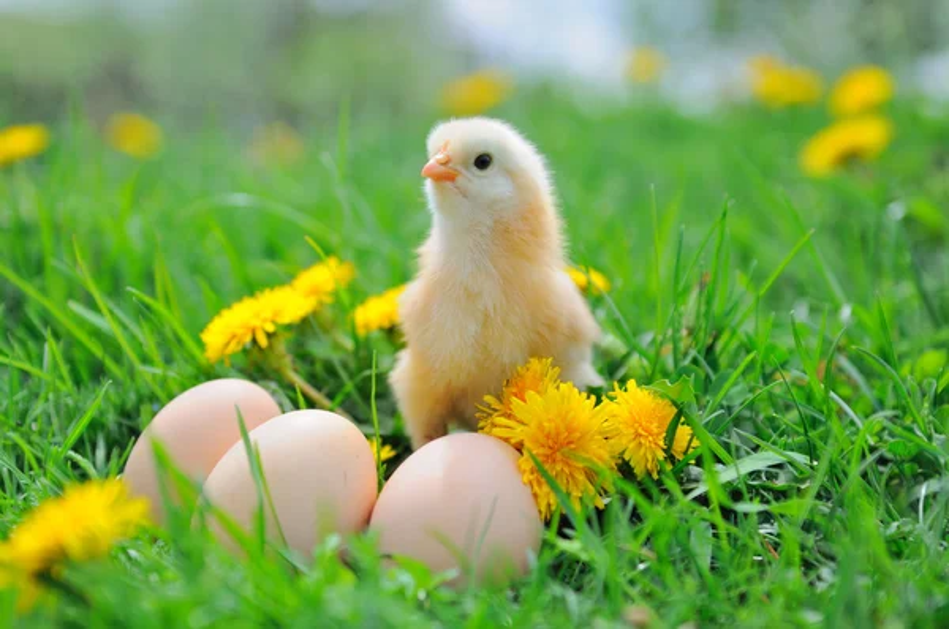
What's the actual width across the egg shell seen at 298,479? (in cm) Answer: 4.0 cm
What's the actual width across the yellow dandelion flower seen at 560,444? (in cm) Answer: 3.9 cm
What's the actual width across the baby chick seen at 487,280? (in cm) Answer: 5.0 cm
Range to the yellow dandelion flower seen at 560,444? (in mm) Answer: 374 mm
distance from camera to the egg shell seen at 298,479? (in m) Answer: 0.364 m
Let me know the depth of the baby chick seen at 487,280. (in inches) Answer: 15.5 in
